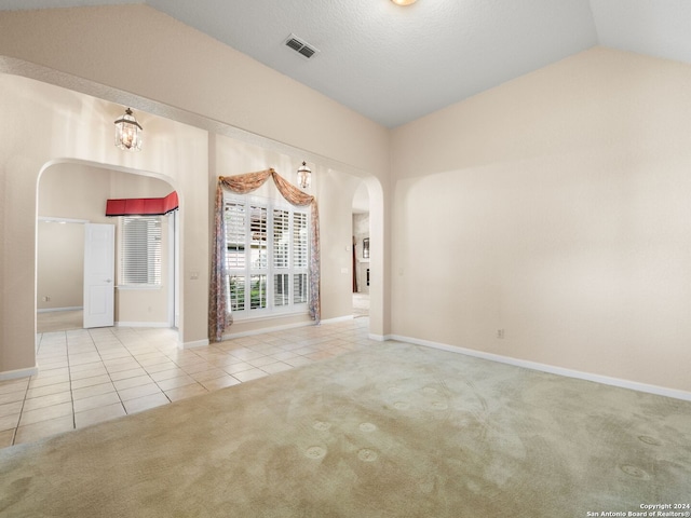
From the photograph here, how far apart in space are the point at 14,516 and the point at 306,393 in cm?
192

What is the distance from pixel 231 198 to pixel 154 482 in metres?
4.43

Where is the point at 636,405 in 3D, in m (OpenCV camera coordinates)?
(2.58, 1.30, 2.71)

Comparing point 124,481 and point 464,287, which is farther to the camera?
point 464,287

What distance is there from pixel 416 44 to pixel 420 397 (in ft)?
11.4

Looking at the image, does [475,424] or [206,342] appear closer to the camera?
[475,424]

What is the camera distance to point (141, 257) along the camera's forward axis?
21.3 feet

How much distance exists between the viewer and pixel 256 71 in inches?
128

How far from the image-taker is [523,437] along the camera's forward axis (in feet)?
7.20

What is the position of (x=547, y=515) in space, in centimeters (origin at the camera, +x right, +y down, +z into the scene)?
(100, 126, 151)

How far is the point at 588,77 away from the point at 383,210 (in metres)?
2.88

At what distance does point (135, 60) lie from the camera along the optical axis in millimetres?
2453

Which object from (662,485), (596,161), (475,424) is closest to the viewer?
(662,485)

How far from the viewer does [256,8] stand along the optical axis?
262 centimetres

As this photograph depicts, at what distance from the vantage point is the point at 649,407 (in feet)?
8.79

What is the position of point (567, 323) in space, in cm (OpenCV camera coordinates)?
(247, 71, 341)

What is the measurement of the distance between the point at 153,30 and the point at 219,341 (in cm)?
412

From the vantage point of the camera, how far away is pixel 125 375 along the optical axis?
3.54m

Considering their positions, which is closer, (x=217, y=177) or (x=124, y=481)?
(x=124, y=481)

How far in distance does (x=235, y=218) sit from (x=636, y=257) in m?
5.46

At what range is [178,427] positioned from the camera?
7.72 ft

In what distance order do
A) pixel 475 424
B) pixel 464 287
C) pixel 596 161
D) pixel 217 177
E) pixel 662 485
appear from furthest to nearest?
1. pixel 217 177
2. pixel 464 287
3. pixel 596 161
4. pixel 475 424
5. pixel 662 485

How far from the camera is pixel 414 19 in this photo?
276 centimetres
